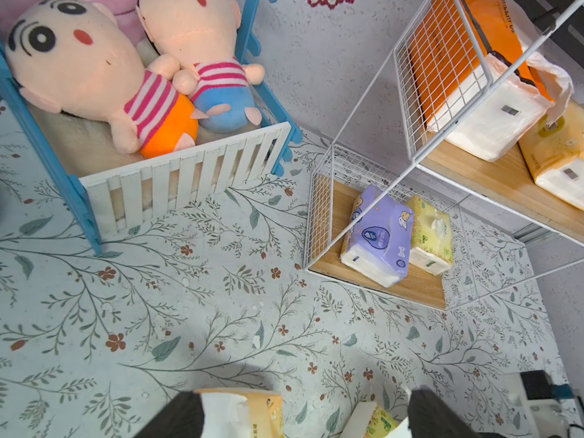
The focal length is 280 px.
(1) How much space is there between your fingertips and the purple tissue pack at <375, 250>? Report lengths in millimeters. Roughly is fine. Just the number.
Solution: 352
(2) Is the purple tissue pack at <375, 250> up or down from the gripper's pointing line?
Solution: down
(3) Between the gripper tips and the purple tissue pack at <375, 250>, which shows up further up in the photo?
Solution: the purple tissue pack at <375, 250>
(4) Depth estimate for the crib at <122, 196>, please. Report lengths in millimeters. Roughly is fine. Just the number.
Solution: 299
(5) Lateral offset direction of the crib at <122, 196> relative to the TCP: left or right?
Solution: left
